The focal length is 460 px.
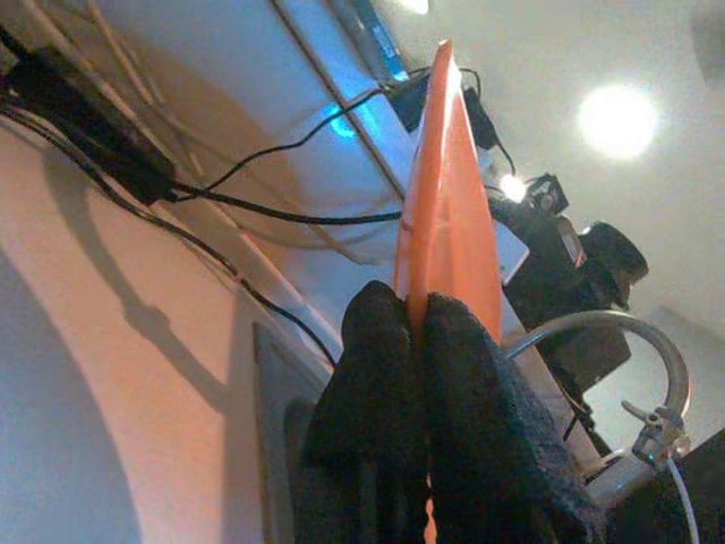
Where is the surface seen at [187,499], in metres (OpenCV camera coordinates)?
(-0.086, 0.107, 0.217)

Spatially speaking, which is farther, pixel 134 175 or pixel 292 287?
pixel 292 287

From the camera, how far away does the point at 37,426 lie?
17.1cm

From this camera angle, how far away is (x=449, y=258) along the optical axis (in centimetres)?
17.3

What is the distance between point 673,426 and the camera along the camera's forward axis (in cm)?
42.7

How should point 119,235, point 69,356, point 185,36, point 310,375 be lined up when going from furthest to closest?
point 310,375
point 185,36
point 119,235
point 69,356

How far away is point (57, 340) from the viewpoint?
0.684 ft

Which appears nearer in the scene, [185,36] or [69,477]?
[69,477]

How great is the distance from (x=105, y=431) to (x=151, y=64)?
0.33m

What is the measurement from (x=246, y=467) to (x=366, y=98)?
33.4cm

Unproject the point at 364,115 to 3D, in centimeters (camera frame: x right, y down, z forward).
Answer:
(-0.3, -15.6, 44.7)

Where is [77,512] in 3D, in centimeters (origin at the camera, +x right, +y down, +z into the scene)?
(-10.4, 8.6, 16.3)

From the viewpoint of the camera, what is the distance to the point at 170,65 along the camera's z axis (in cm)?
40.3

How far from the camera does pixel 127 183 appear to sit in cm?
38.1

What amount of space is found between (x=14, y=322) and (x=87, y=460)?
6.8 cm

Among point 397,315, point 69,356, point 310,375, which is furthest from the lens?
point 310,375

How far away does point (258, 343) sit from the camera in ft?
1.38

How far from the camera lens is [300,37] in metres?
0.41

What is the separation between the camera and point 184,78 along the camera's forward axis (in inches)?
16.13

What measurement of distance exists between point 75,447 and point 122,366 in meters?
0.06

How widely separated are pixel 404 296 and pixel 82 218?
0.943ft

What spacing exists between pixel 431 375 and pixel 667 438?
46.3 centimetres

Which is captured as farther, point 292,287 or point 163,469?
point 292,287
